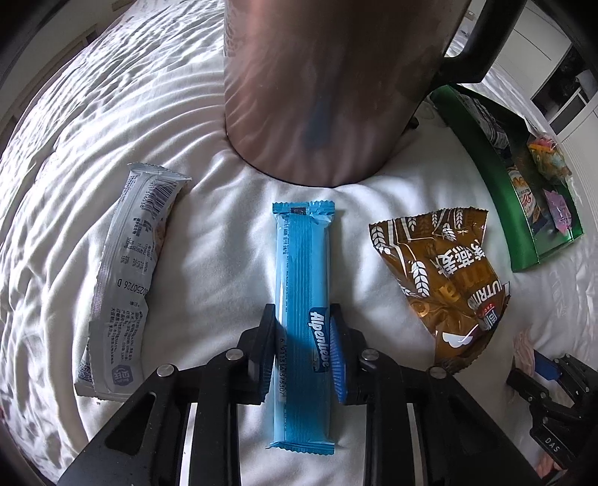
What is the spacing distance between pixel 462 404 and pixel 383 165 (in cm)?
16.3

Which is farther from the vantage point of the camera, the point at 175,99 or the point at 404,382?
the point at 175,99

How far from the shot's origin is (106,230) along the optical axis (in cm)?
10.8

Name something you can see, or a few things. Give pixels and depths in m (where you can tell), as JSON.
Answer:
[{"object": "long blue Alpenliebe wafer bar", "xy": [303, 322], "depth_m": 0.105}, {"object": "crumpled brown wheat-print snack bag", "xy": [441, 283], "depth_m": 0.099}, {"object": "white quilted bed", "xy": [112, 123]}, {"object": "grey-white foil snack packet", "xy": [123, 283], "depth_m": 0.090}]

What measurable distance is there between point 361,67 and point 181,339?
0.163m

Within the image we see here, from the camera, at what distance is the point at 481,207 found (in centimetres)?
14.6

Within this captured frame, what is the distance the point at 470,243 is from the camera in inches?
4.29

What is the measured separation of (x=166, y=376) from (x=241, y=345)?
0.034m

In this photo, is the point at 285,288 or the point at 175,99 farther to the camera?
the point at 175,99

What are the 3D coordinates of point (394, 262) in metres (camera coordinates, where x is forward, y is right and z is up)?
(0.113, 0.049, -0.005)

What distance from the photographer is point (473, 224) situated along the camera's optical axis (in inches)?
4.78

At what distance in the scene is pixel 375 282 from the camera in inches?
4.74

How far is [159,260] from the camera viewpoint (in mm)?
115

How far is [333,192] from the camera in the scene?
14.5cm

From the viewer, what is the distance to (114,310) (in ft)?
0.275

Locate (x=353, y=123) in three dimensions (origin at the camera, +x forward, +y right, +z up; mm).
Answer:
(118, 31, 76)

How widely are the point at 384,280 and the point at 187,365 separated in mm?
117

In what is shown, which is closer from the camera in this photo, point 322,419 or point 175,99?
point 322,419
